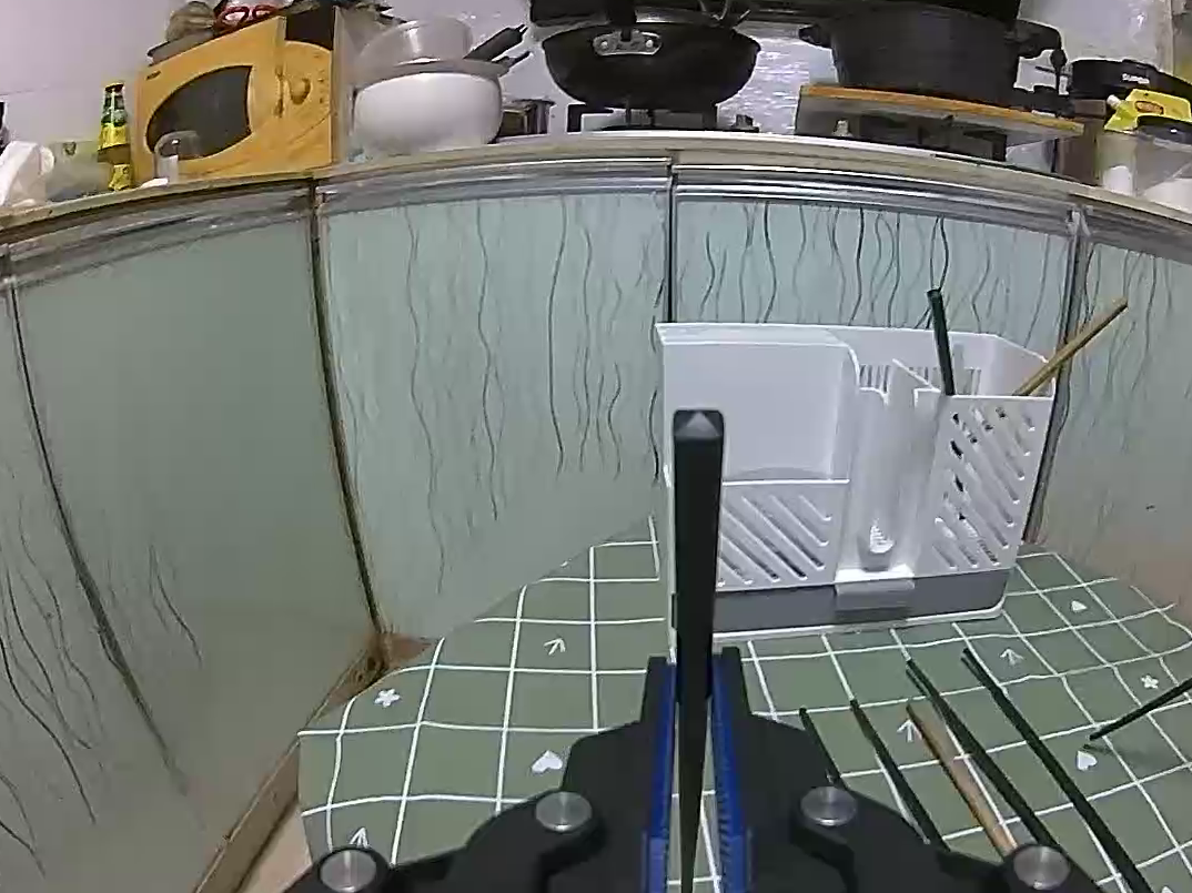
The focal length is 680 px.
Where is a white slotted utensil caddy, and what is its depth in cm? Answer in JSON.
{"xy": [875, 493], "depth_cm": 39.8}
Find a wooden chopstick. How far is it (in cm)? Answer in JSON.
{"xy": [961, 778], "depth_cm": 31.5}
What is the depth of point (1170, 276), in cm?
60.8
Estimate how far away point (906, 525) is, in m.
0.410
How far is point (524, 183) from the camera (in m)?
0.675
